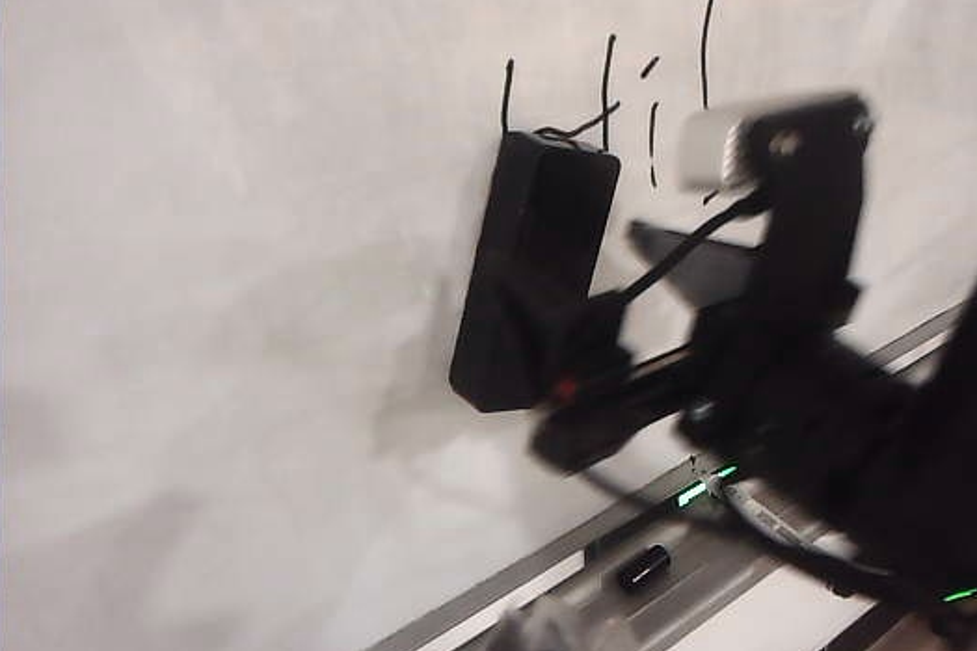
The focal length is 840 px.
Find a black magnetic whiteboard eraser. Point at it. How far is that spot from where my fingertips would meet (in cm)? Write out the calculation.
Where the fingertips would meet: pixel (523, 645), depth ≈ 9.5 cm
Black magnetic whiteboard eraser: pixel (549, 194), depth ≈ 35.6 cm
Forward = object depth - fingertip depth = 35.6 - 9.5 = 26.1 cm
Right of the fingertips ≈ -1.4 cm
Down from the fingertips ≈ -8.6 cm
Total distance = √(forward² + right² + down²) = √(26.1² + (-1.4)² + (-8.6)²) = 27.5 cm
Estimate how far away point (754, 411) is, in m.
0.27
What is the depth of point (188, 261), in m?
0.30
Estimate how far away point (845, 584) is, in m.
0.25
